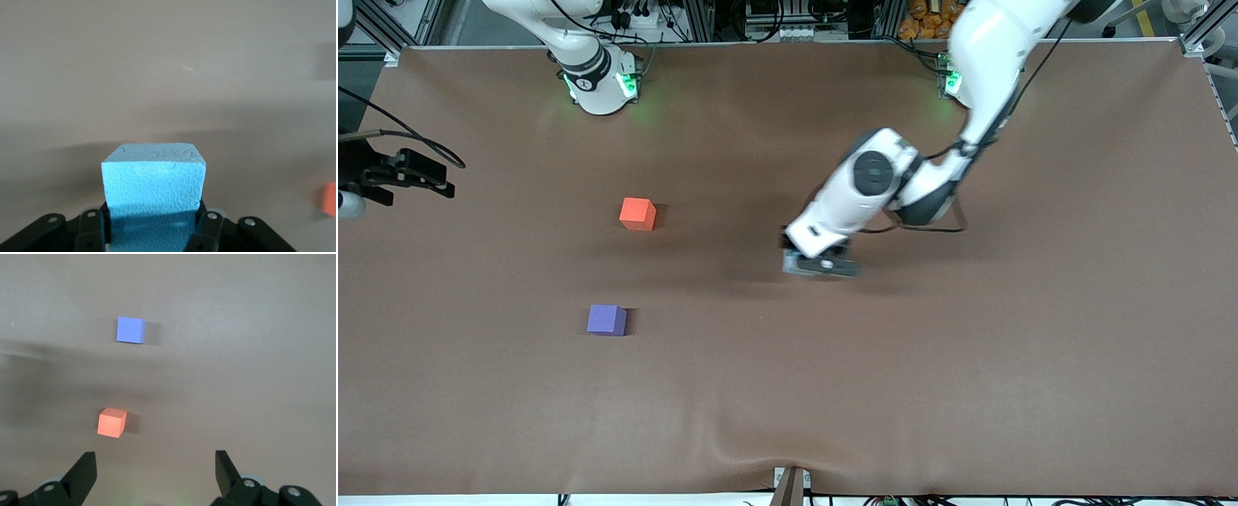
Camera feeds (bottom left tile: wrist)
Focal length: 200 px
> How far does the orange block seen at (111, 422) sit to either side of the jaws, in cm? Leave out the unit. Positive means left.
14.6
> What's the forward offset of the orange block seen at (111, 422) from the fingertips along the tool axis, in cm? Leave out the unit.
39.3
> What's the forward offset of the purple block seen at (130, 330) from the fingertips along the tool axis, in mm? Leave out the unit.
367
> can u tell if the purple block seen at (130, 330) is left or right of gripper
left
